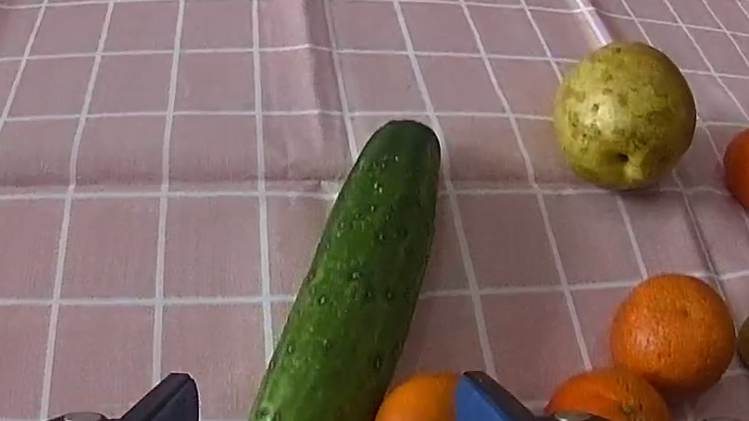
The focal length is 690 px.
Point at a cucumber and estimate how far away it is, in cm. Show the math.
Position in the image: (333, 363)
Edges: (297, 294), (406, 338)
Size in the image = sqrt((406 - 297)**2 + (338 - 294)**2) = 118 px
Real size ~ 3.7 cm
Distance = focal length * real size / size in the image = 690 * 3.7 / 118 = 21.6 cm
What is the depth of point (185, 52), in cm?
32.7
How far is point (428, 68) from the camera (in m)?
0.336
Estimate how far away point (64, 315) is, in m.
0.237
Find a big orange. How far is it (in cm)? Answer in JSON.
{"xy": [622, 396], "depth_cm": 19.7}
